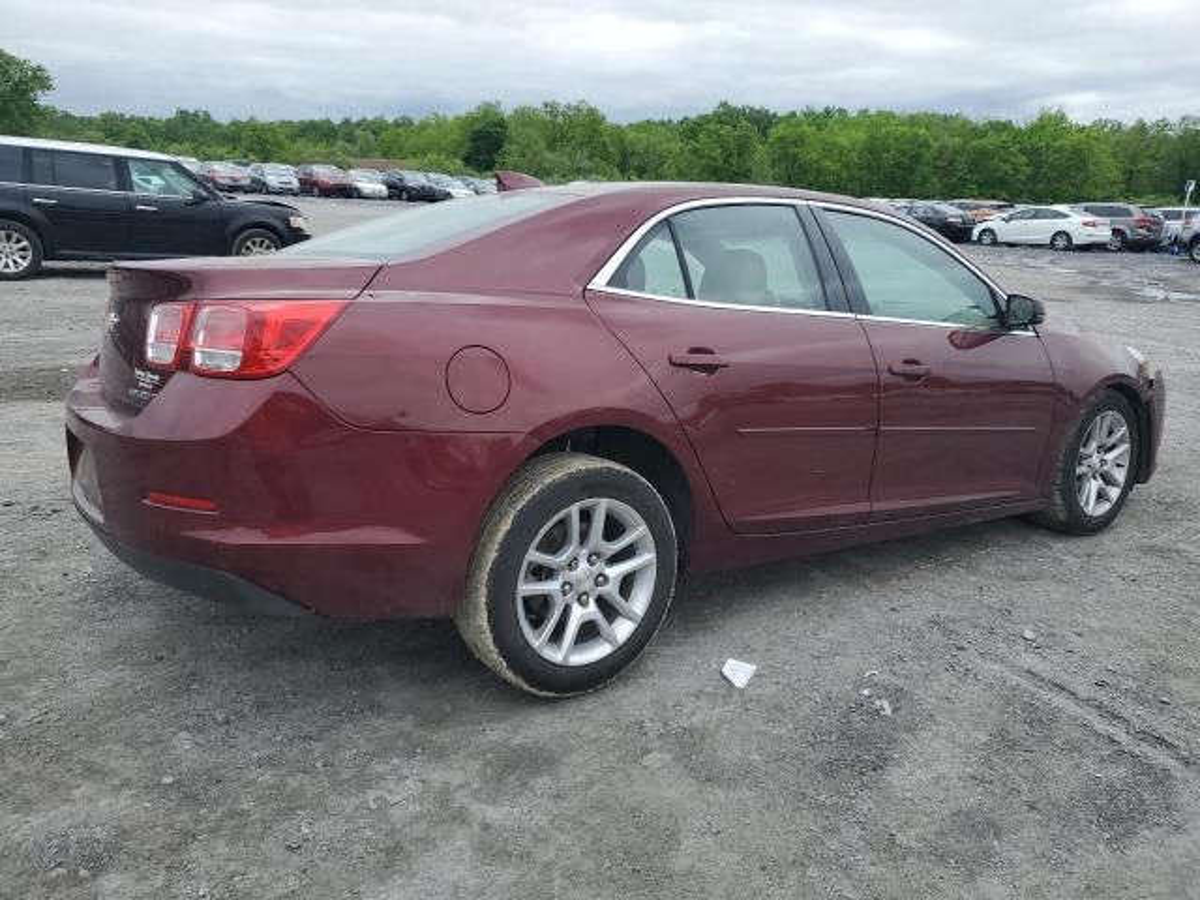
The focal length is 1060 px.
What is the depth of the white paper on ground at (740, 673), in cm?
340.8
